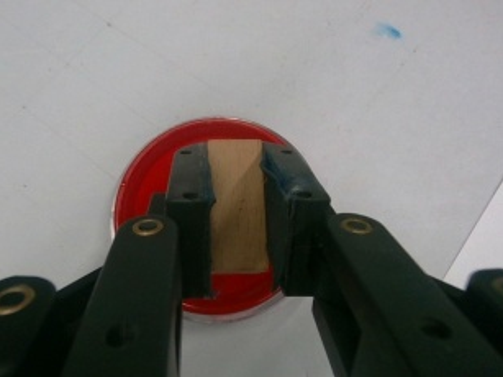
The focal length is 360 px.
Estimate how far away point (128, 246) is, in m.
0.071
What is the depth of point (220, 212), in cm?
9.8
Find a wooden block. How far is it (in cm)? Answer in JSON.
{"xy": [236, 204], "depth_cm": 9.9}
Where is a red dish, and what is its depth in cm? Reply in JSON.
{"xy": [146, 176], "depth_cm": 14.0}
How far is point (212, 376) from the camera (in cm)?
12.9
